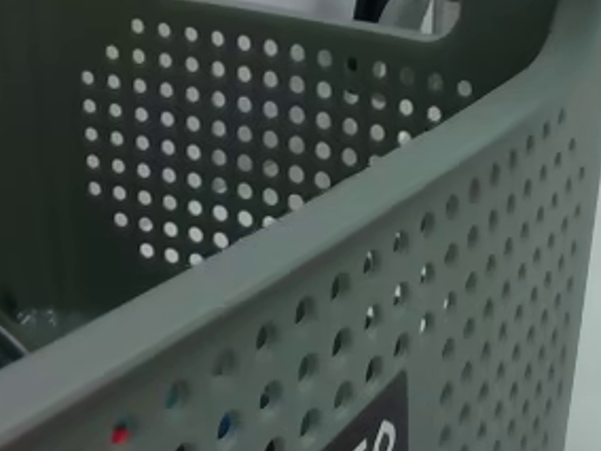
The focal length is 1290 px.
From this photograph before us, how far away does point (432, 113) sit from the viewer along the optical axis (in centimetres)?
39.5

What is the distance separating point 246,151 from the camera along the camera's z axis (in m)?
0.43

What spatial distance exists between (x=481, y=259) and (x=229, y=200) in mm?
196

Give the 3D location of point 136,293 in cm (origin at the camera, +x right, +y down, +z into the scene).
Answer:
(-6.0, 2.5, 47.7)

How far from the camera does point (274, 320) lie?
19.0cm

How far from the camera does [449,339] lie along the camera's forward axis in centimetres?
25.3

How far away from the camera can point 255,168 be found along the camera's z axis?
1.423 ft

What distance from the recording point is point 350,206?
196mm

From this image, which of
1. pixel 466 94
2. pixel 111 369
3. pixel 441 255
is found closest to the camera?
pixel 111 369

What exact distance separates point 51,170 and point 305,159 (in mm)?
99

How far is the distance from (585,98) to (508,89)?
5.4cm

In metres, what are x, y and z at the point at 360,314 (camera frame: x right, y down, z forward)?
(0.010, 0.015, 0.214)

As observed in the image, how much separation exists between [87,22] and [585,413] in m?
0.22

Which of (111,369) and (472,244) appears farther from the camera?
(472,244)

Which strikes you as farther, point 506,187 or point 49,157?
point 49,157

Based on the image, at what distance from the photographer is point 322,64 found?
0.41m

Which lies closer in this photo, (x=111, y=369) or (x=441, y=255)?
(x=111, y=369)

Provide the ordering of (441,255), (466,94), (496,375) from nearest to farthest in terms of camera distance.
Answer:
(441,255), (496,375), (466,94)

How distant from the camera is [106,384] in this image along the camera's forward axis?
0.497ft

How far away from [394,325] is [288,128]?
8.00 inches

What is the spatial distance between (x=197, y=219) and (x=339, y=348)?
24.6 centimetres

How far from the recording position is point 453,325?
25.2 centimetres

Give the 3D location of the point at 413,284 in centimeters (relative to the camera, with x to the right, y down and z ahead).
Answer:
(2.0, 1.1, 22.9)
